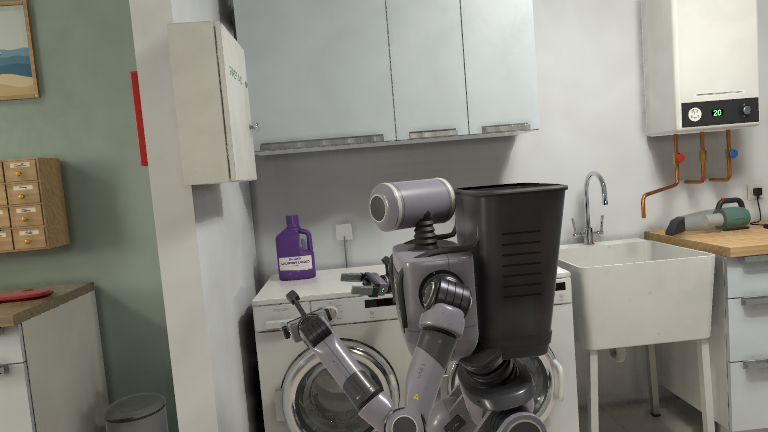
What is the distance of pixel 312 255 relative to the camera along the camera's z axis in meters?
2.405

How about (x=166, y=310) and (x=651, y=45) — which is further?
(x=651, y=45)

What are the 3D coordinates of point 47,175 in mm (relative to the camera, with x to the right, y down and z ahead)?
(-1495, -180, 2408)

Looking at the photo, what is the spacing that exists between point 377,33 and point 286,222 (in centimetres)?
89.6

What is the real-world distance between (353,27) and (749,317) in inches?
77.85

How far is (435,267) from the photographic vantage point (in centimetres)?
133.0

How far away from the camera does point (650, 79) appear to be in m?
2.607

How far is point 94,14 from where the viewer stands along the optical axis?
97.87 inches

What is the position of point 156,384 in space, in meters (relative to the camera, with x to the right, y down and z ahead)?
(-1.103, 0.817, 2.628)

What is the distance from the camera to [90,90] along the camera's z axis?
2.509 m

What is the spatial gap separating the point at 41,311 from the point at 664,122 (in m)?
2.800

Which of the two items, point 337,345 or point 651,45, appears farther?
point 651,45

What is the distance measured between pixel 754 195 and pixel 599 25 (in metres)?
1.166

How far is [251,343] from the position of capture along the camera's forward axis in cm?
232.3

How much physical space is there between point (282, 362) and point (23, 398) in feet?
3.122

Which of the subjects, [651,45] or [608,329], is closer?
[608,329]

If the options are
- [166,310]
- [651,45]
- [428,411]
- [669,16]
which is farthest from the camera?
[651,45]

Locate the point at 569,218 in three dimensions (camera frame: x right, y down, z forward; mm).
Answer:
(925, 12, 2702)

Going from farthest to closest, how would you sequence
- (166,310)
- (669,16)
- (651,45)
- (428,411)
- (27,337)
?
1. (651,45)
2. (669,16)
3. (27,337)
4. (166,310)
5. (428,411)

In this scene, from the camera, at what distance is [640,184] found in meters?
2.713

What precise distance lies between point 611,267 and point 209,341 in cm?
150.1

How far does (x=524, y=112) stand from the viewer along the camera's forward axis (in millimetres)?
2306

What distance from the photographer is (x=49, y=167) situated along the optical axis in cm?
243.0
